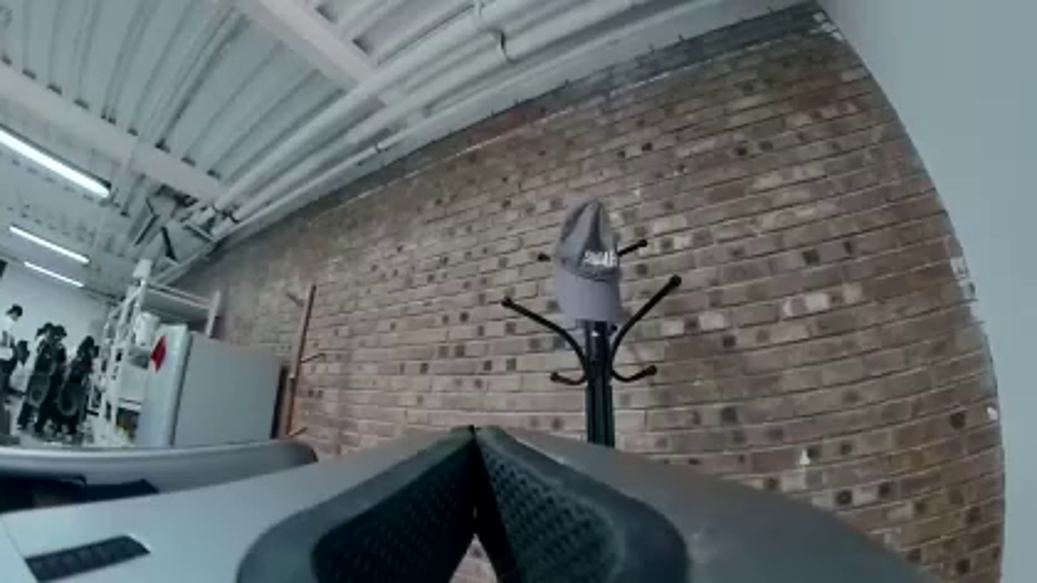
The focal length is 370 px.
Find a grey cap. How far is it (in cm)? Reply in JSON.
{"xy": [583, 253], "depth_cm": 64.1}
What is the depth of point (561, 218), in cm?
125.3
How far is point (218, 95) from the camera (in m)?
2.00
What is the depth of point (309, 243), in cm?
219.4
